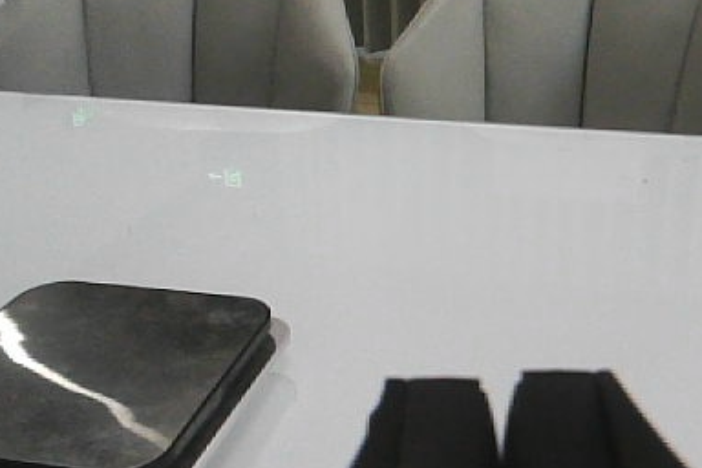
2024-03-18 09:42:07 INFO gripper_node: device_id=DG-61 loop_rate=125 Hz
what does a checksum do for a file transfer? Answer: It lets you check that the received data matches what was sent.
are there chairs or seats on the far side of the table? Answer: Yes, padded ones along the far edge
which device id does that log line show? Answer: The device id in the log line is DG-61.
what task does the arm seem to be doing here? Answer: Not clear, the gripper is just over a table
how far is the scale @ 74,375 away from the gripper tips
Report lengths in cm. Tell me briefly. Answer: The scale @ 74,375 is 35.0 cm away.
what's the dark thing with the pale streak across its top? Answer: It's a flat, dark slab with rounded corners and a shiny top, but I can't tell exactly what it's for.
